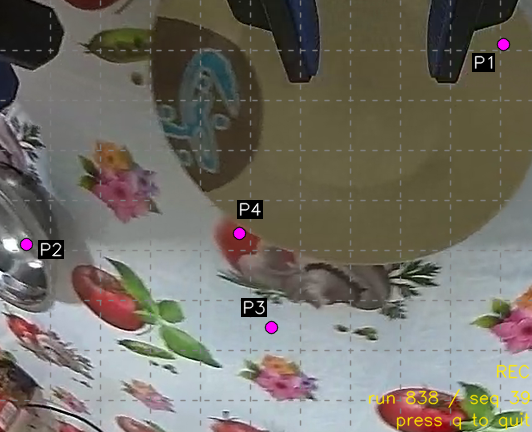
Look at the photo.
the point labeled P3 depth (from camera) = 321 millimetres
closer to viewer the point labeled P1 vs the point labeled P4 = the point labeled P1
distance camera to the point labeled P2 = 371 millimetres
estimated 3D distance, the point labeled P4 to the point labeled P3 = 76 millimetres
